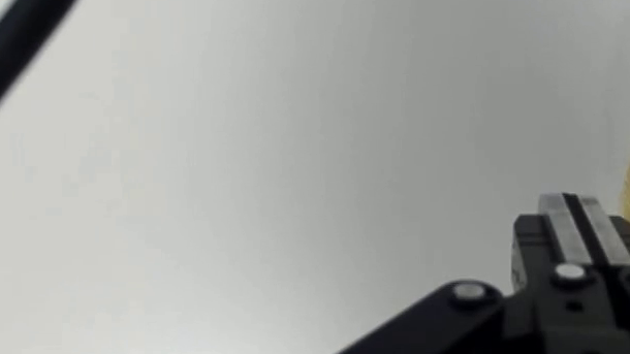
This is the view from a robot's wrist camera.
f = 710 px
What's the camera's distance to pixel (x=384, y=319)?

Roughly 474 mm

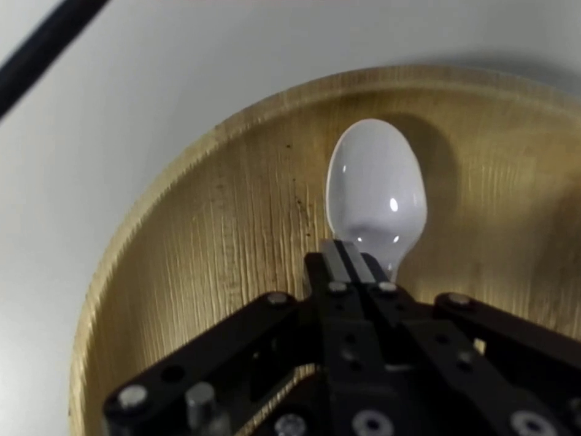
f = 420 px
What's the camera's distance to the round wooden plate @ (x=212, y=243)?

Roughly 180 mm

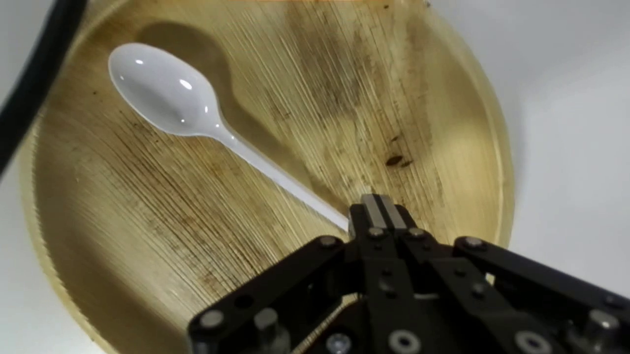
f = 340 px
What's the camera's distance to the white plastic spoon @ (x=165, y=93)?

Roughly 177 mm

